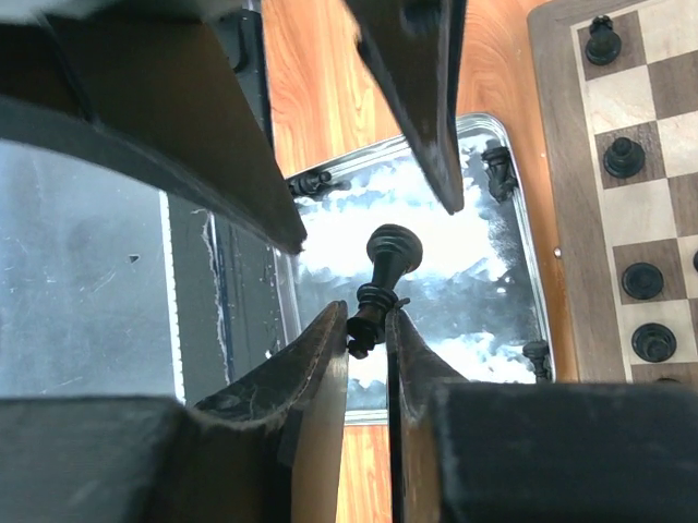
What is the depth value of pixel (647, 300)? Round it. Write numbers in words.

Twenty-two centimetres

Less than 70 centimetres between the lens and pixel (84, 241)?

Yes

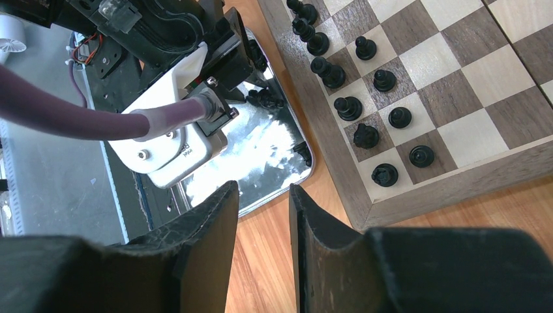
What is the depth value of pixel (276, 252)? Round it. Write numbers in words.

Twenty-nine centimetres

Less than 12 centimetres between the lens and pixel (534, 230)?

No

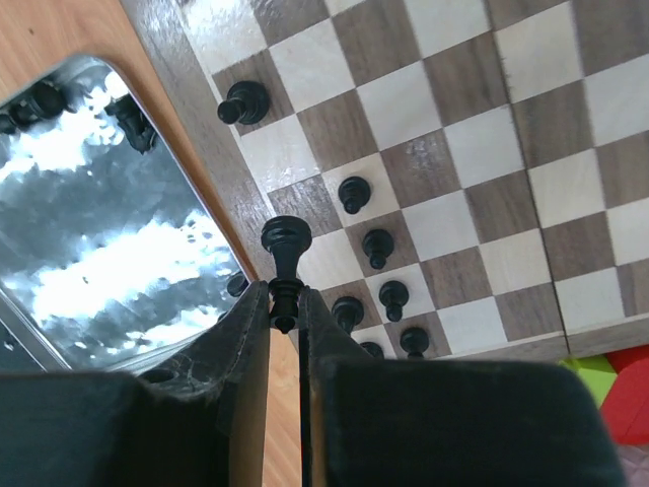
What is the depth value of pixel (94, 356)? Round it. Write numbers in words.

Thirty-one centimetres

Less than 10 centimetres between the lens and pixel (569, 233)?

No

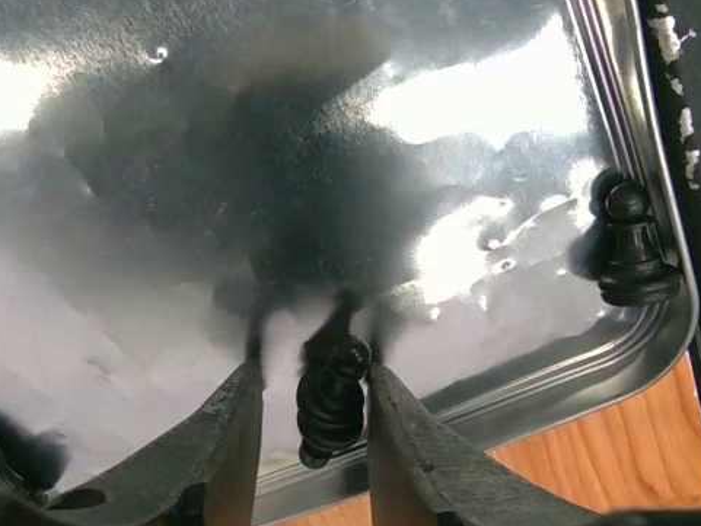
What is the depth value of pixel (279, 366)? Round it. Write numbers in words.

Fifteen centimetres

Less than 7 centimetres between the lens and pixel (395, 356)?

No

